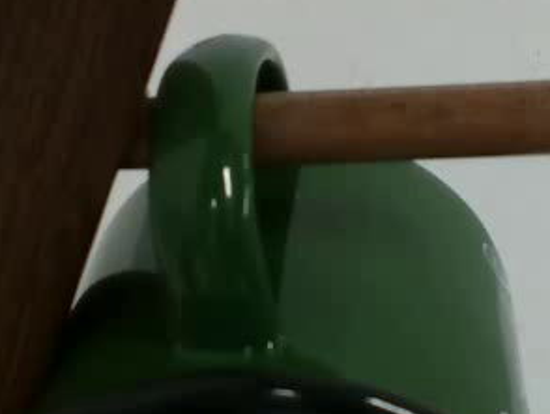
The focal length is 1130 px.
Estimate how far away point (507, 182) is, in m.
0.423
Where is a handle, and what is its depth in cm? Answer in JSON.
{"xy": [202, 207], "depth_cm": 14.0}
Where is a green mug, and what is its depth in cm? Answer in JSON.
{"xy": [332, 291], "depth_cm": 15.4}
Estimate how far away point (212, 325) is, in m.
0.142
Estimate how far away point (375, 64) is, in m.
0.442
